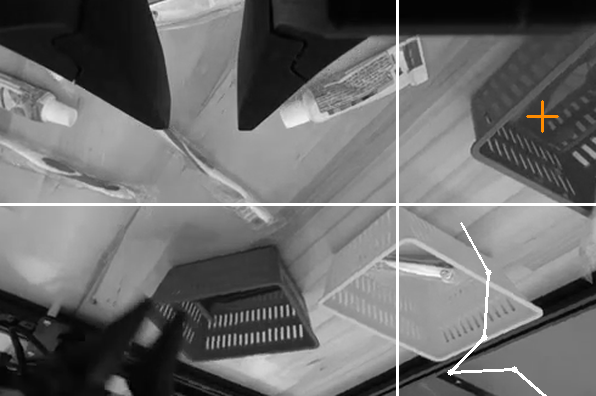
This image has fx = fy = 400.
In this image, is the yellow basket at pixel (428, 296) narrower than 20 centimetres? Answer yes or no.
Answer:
yes
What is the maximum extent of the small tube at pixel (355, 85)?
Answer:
about 10.3 centimetres
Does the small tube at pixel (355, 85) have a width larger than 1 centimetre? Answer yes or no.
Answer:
yes
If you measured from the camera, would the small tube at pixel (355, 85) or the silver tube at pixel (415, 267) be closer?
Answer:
the small tube
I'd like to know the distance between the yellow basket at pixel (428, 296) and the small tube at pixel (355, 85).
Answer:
about 26.3 centimetres
